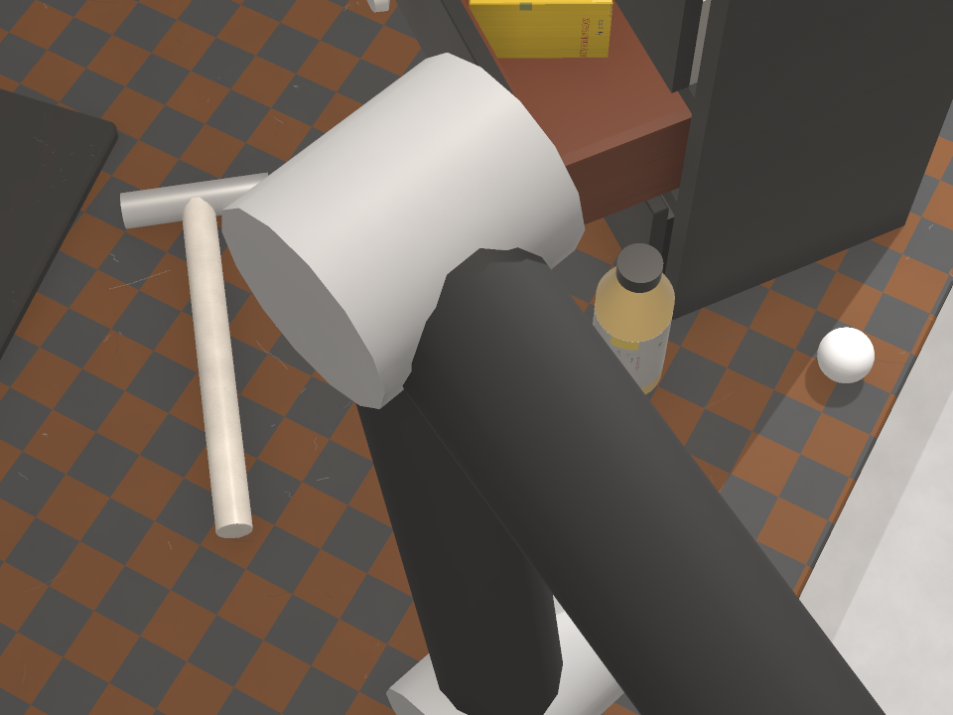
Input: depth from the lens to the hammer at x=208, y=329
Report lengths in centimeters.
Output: about 131 cm
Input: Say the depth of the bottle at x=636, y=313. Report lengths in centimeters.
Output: about 121 cm
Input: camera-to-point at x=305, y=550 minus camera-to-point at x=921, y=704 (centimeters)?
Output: about -82 cm
